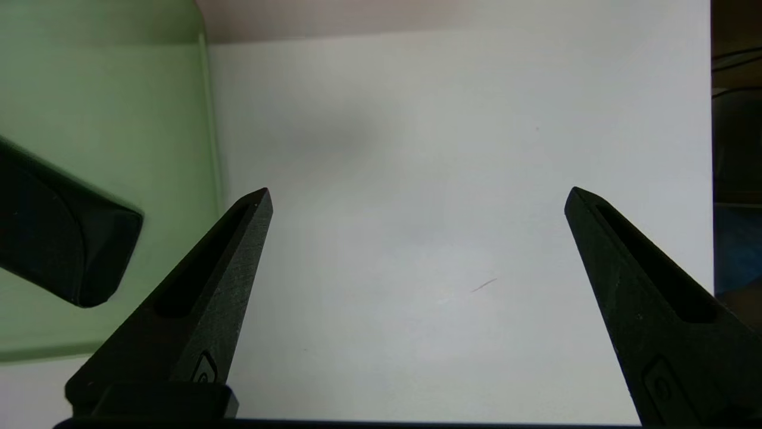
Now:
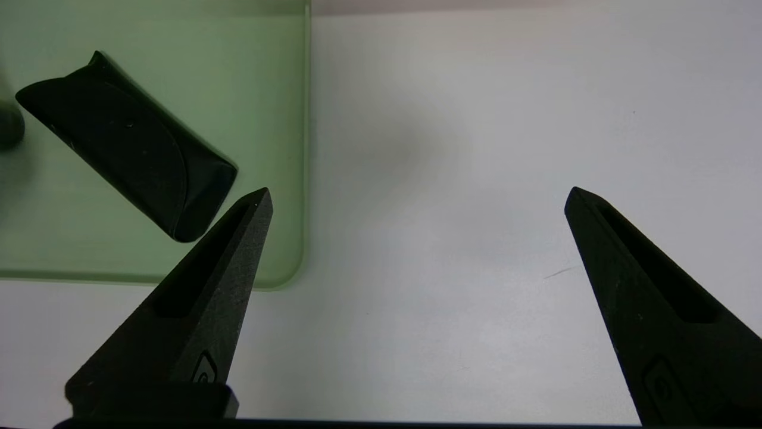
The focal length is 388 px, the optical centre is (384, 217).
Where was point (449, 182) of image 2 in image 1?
[373, 207]
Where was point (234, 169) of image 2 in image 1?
[139, 215]
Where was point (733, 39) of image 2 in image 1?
[611, 55]
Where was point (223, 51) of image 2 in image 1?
[107, 84]
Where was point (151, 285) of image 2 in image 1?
[54, 354]
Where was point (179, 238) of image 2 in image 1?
[85, 302]
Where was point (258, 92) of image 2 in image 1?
[156, 128]
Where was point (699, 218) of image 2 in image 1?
hidden
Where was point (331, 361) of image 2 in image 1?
[273, 401]
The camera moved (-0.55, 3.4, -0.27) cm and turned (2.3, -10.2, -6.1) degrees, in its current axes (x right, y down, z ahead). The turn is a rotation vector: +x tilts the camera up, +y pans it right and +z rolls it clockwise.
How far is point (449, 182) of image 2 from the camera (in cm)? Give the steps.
Match in image 1: (373, 207)
Lens distortion: small
Without the rotation = (373, 207) rotated by (-2.3, 10.2, 6.1) degrees = (443, 225)
Disparity in y = 225 - 182 = 43 px
Pixels from centre = 225 - 217 = 8 px
Depth = (focal length * move down - pixels from centre * move ahead) / disparity = (388 * 3.4 - 8 * (-0.27)) / 43 = (1319.2 - (-2.16)) / 43 = 1321.36 / 43 = 30.7 cm
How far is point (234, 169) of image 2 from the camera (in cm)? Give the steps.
Match in image 1: (139, 215)
Lens distortion: small
Without the rotation = (139, 215) rotated by (-2.3, 10.2, 6.1) degrees = (227, 210)
Disparity in y = 210 - 169 = 41 px
Pixels from centre = 210 - 217 = -7 px
Depth = (focal length * move down - pixels from centre * move ahead) / disparity = (388 * 3.4 - (-7) * (-0.27)) / 41 = (1319.2 - 1.89) / 41 = 1317.31 / 41 = 32.1 cm
